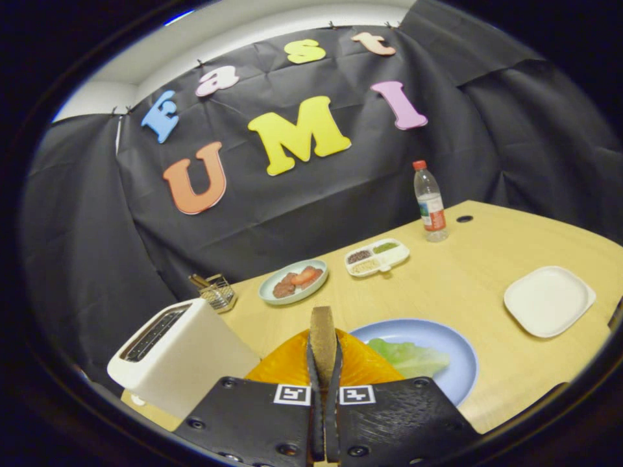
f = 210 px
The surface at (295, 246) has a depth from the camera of eight hundred forty-seven millimetres.
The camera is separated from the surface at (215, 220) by eight hundred twenty-seven millimetres.
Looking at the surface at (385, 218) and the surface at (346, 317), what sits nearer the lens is the surface at (346, 317).
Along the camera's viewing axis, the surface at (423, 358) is one hundred sixty-two millimetres out.
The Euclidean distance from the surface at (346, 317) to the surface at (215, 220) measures seven hundred thirteen millimetres.
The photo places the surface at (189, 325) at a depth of one hundred eighty-one millimetres.
